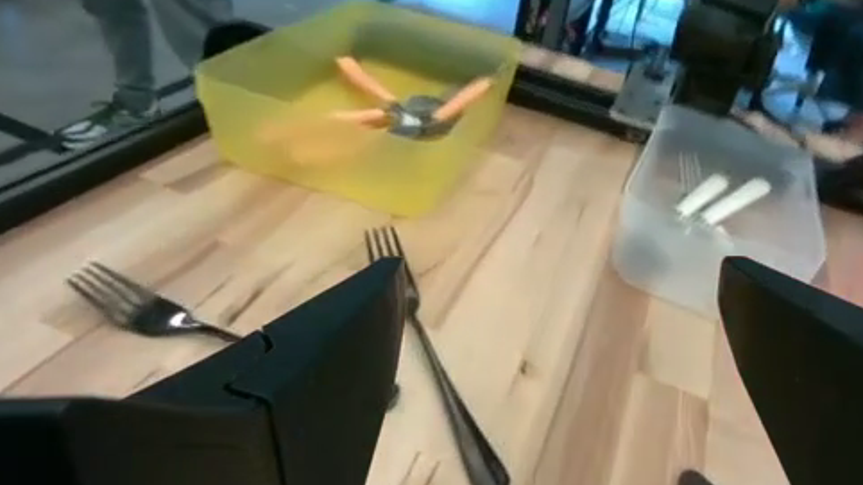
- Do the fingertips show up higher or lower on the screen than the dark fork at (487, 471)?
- Higher
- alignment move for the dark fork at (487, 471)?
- 0.021 m left / 0.158 m down
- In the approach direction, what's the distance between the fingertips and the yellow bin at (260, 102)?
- 0.285 m
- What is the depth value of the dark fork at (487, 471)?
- 0.263 m
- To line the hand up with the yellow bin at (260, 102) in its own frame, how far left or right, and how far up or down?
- 0.179 m left / 0.026 m down
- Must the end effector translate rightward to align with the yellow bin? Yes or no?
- No
